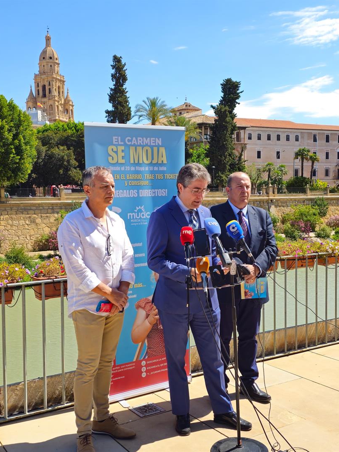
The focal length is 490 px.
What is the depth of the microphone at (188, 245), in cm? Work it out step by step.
Edge pixels: (187, 225), (187, 259)
Real size parallel to the image plane ≈ 18.9 cm
Size in pixels = 259 - 225 = 34 px
Depth = focal length × real size / size in pixels = 490 × 18.9 / 34 = 272.4 cm
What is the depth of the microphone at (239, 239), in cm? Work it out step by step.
Edge pixels: (231, 220), (252, 263)
Real size parallel to the image plane ≈ 30.1 cm
Size in pixels = √((252 - 231)² + (263 - 220)²) = 48 px
Depth = focal length × real size / size in pixels = 490 × 30.1 / 48 = 307.3 cm
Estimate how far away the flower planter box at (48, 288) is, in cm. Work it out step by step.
Edge pixels: (32, 288), (66, 288)
Real size parallel to the image plane ≈ 25.4 cm
Size in pixels = 66 - 32 = 34 px
Depth = focal length × real size / size in pixels = 490 × 25.4 / 34 = 366.1 cm
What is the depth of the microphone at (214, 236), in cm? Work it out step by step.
Edge pixels: (208, 217), (228, 266)
Real size parallel to the image plane ≈ 30.5 cm
Size in pixels = √((228 - 208)² + (266 - 217)²) = 53 px
Depth = focal length × real size / size in pixels = 490 × 30.5 / 53 = 282.0 cm
